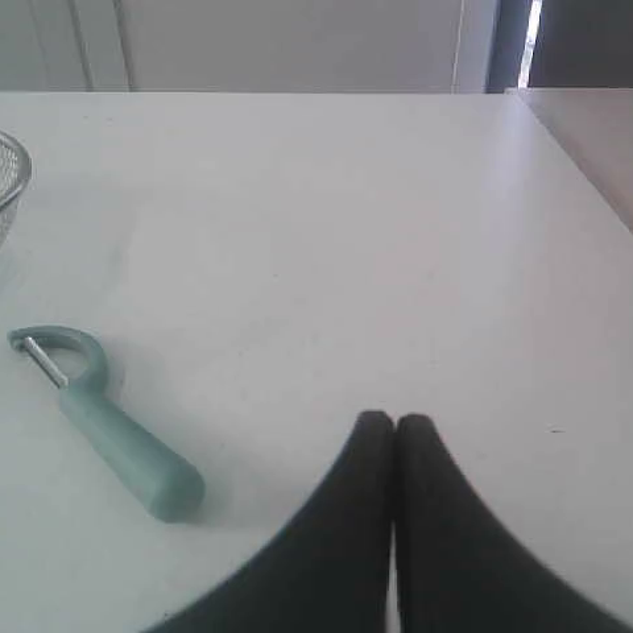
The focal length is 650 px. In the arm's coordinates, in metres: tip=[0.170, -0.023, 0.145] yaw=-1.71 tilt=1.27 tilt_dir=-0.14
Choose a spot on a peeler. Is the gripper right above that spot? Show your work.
Peeler: pixel (107, 426)
Where the gripper would land: below the picture
Gap right in the picture ≈ -0.136 m
Gap up in the picture ≈ 0.131 m
Picture right, in the arm's axes = (cos(yaw), sin(yaw)) = (cos(-1.71), sin(-1.71)) = (-0.139, -0.990)
Picture up, in the arm's axes = (-sin(yaw), cos(yaw)) = (0.990, -0.139)
Move = gap right × picture right + gap up × picture up = -0.136 × (-0.139, -0.990) + 0.131 × (0.990, -0.139) = (0.149, 0.116) m
New position = tip + move = (0.170, -0.023) + (0.149, 0.116) = (0.319, 0.093) m
Distance to move = √(0.149² + 0.116²) = 0.189 m
Lined up (within 0.02 m)? 0.189 ≥ 0.02, so no
